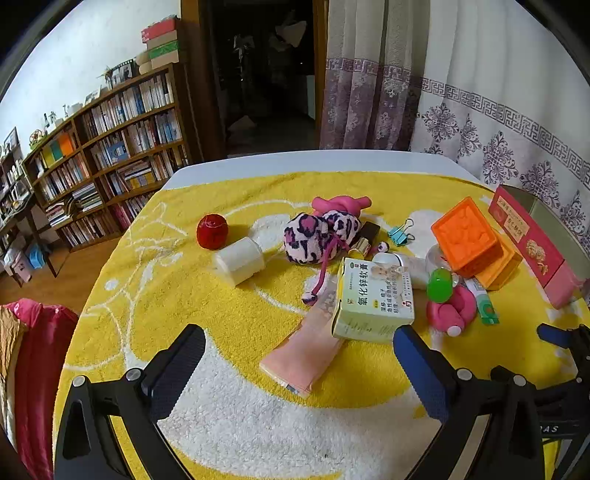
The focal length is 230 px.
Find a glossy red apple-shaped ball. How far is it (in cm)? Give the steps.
Position in the image: (211, 231)
Edges: (208, 249), (216, 213)
Span in the image = sqrt((216 - 208)^2 + (249 - 213)^2) = 37 px
Actual span: about 4.2 cm
Depth = focal length * actual span / span in the image = 230 * 4.2 / 37 = 26.1 cm
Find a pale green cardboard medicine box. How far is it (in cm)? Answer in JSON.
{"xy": [372, 299], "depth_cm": 13.6}
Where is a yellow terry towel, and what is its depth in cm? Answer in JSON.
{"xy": [221, 303], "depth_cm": 20.6}
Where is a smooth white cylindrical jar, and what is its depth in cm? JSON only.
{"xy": [242, 260], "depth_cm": 20.5}
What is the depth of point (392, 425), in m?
0.120
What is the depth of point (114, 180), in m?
1.135
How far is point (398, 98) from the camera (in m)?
0.523
